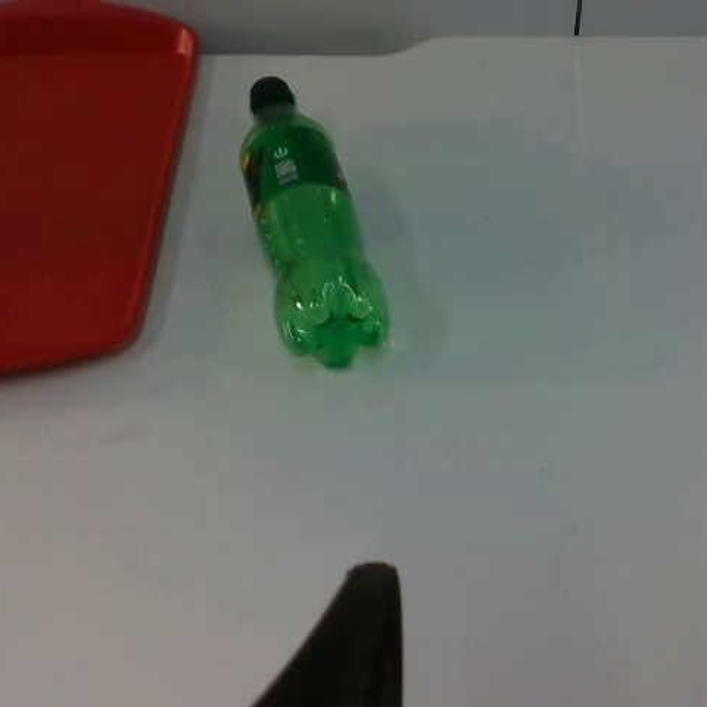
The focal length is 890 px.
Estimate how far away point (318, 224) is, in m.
0.505
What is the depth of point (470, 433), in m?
0.475
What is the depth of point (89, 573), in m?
0.426
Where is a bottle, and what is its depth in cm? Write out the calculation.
Position in the image: (329, 290)
Edge pixels: (259, 233), (353, 209)
Span in pixels = sqrt((353 - 259)^2 + (233 - 209)^2) = 97 px
True span ≈ 5.6 cm
Depth = focal length * true span / span in pixels = 890 * 5.6 / 97 = 51.4 cm
